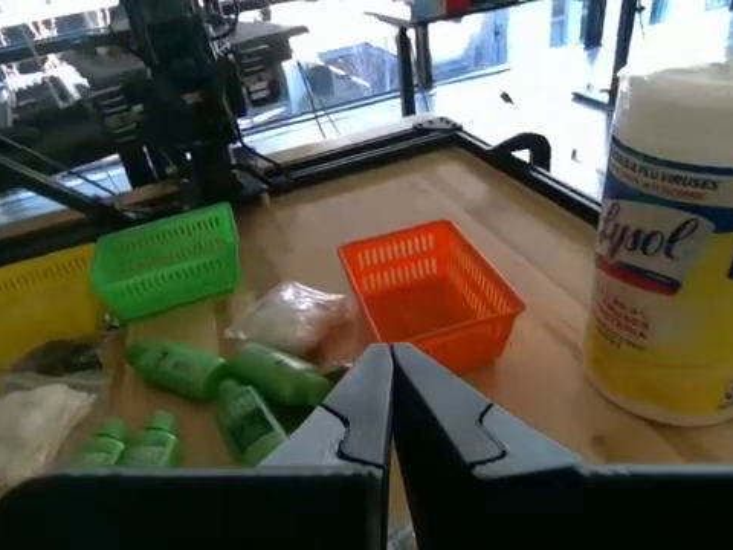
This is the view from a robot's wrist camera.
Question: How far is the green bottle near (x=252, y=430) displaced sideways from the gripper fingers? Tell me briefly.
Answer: 0.076 m to the left or so.

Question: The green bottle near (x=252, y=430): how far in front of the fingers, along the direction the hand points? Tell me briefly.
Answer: 0.179 m forward.

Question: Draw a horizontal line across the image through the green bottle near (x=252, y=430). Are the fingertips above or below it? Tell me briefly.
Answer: The fingertips appear above the green bottle near (x=252, y=430) in the image.

